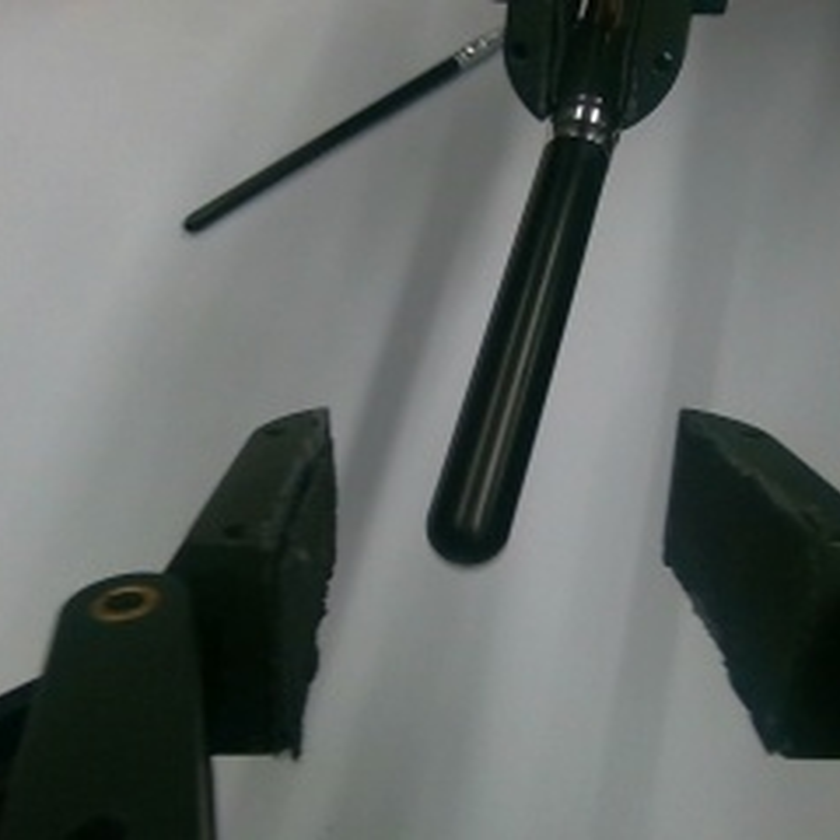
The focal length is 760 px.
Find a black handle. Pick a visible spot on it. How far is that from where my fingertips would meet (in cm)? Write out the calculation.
Where the fingertips would meet: at (502, 470), depth ≈ 11.4 cm
Black handle: at (481, 481), depth ≈ 10.5 cm
Ahead = object depth - fingertip depth = 10.5 - 11.4 = -0.9 cm
Right of the fingertips ≈ -0.4 cm
Down from the fingertips ≈ 0.1 cm
Total distance = √(ahead² + right² + down²) = √((-0.9)² + (-0.4)² + 0.1²) = 1.0 cm
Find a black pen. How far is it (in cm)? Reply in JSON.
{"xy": [481, 47], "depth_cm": 27.6}
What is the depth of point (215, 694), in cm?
7.3
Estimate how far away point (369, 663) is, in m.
0.20
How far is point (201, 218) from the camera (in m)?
0.25
